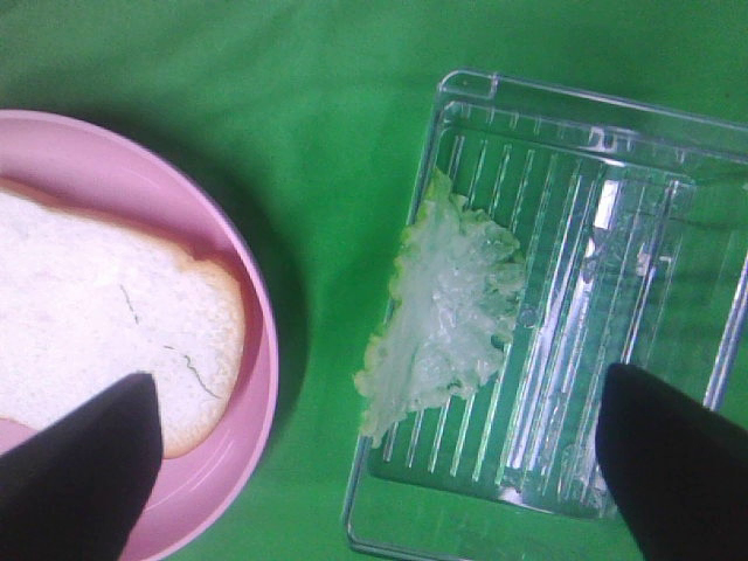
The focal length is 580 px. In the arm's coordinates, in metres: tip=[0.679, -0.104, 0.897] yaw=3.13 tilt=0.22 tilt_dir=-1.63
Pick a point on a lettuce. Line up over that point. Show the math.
Lettuce: at (458, 281)
Going straight down, the gripper lands at: (363, 281)
Error right in the image ≈ 0.043 m
Error up in the image ≈ 0.001 m
Image right, in the arm's axes = (cos(yaw), sin(yaw)) = (cos(3.13), sin(3.13)) = (-1.000, 0.012)
Image up, in the arm's axes = (-sin(yaw), cos(yaw)) = (-0.012, -1.000)
Move = error right × image right + error up × image up = 0.043 × (-1.000, 0.012) + 0.001 × (-0.012, -1.000) = (-0.043, 0.000) m
Target = tip + move = (0.679, -0.104) + (-0.043, 0.000) = (0.636, -0.104) m
Distance to move = √((-0.043)² + 0.000²) = 0.043 m
Already lined up (within 0.02 m)? 0.043 ≥ 0.02, so no
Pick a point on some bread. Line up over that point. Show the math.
Bread: at (105, 298)
Going straight down, the gripper lands at: (363, 281)
Error right in the image ≈ -0.107 m
Error up in the image ≈ -0.003 m
Image right, in the arm's axes = (cos(yaw), sin(yaw)) = (cos(3.13), sin(3.13)) = (-1.000, 0.012)
Image up, in the arm's axes = (-sin(yaw), cos(yaw)) = (-0.012, -1.000)
Move = error right × image right + error up × image up = -0.107 × (-1.000, 0.012) + (-0.003) × (-0.012, -1.000) = (0.107, 0.002) m
Target = tip + move = (0.679, -0.104) + (0.107, 0.002) = (0.786, -0.102) m
Distance to move = √(0.107² + 0.002²) = 0.107 m
Already lined up (within 0.02 m)? 0.107 ≥ 0.02, so no
